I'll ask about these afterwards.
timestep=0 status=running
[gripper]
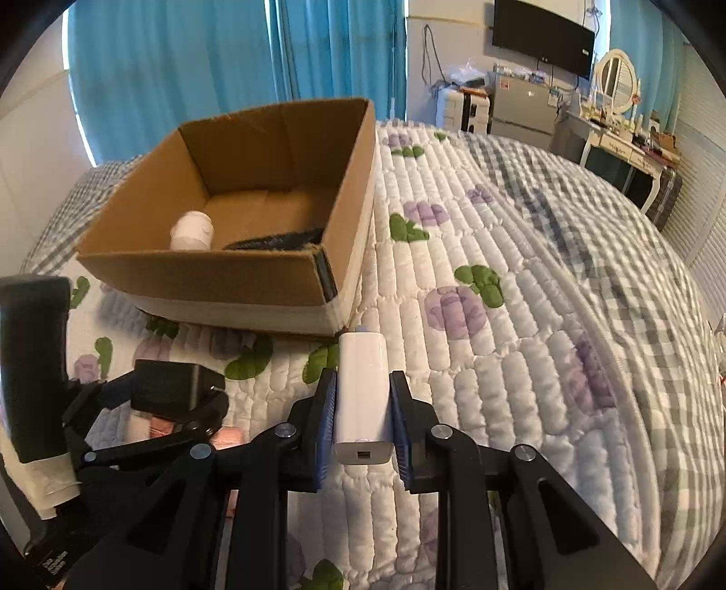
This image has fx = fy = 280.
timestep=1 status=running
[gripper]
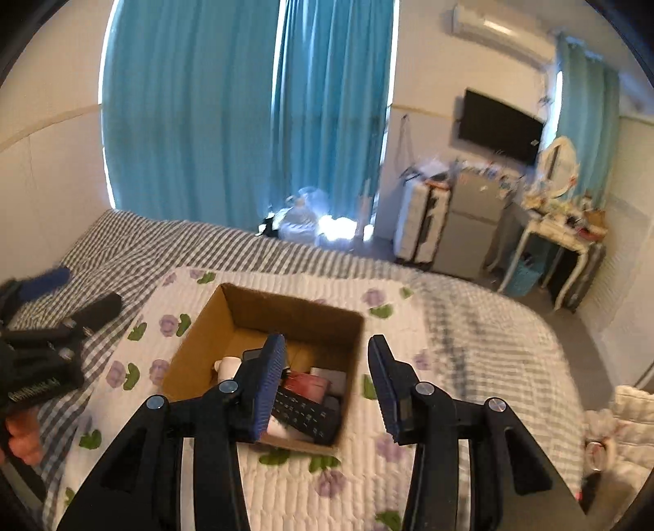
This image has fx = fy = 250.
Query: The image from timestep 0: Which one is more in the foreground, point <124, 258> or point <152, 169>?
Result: Point <124, 258> is nearer the lens.
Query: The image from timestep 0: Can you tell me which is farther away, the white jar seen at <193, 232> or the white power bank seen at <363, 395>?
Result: The white jar lies farther out.
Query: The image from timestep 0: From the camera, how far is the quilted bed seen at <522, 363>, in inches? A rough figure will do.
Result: 5 inches from the camera.
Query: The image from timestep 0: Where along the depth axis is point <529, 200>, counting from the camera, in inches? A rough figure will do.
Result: About 11 inches from the camera.
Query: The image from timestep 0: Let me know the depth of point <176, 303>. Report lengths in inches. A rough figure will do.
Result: It's roughly 6 inches from the lens.
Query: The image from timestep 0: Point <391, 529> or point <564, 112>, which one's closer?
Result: Point <391, 529> sits closer.
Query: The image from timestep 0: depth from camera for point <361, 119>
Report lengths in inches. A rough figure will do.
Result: About 8 inches from the camera.
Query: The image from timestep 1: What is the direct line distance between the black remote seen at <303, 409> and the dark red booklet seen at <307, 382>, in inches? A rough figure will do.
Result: Roughly 2 inches in a straight line.
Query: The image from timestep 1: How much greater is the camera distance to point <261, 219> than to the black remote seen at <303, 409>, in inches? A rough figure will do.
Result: The gap is 73 inches.
